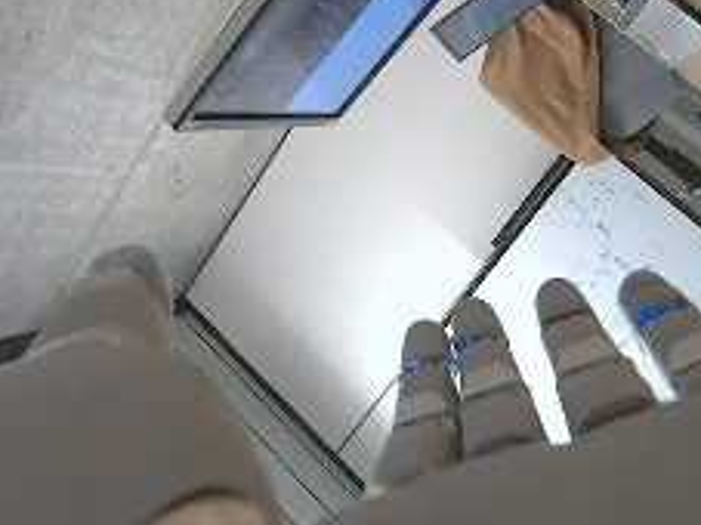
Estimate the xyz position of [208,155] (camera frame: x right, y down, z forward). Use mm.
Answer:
(-470, -323, 2269)

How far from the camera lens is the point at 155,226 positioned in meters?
2.288

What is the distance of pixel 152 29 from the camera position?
168.3 cm

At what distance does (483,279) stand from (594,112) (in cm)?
59.5

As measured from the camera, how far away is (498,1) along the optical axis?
1068mm

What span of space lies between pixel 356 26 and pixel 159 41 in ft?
2.841

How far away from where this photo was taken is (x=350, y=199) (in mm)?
2524

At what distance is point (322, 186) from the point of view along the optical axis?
256.7 centimetres

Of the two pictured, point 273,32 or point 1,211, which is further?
point 1,211

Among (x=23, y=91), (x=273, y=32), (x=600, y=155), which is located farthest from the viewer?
(x=600, y=155)

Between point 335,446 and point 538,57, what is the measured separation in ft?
4.831

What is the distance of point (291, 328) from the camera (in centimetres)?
263.4

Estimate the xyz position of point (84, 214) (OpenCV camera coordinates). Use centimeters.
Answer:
(-75.2, -12.3, 193.6)

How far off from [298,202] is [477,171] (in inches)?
27.03

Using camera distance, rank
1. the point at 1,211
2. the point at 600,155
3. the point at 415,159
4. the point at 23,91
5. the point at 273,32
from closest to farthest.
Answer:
the point at 273,32 < the point at 23,91 < the point at 1,211 < the point at 600,155 < the point at 415,159

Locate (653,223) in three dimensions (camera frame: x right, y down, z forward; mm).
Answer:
(872, -101, 1980)

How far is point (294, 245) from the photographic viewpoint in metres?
2.615

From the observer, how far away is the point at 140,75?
1751mm

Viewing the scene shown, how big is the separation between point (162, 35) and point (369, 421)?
144.4 centimetres

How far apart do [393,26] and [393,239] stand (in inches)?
50.98

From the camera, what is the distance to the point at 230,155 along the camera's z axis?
7.856 ft
